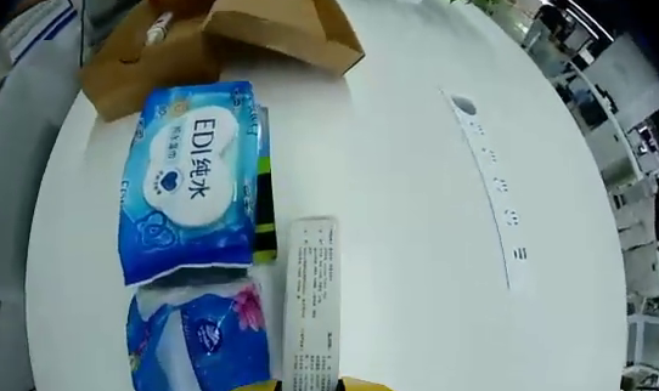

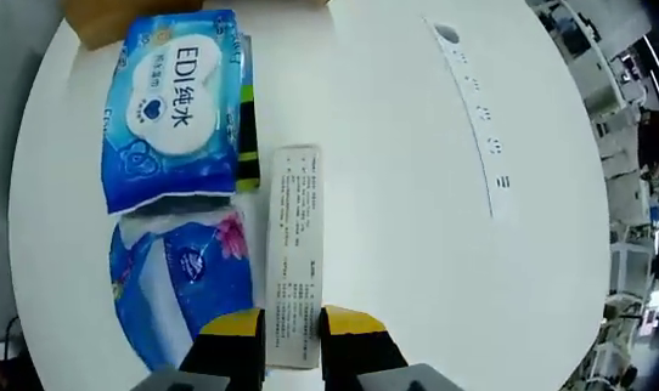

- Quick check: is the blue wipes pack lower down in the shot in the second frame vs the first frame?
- no
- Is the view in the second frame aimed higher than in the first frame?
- no
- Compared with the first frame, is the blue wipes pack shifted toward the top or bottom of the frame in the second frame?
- top
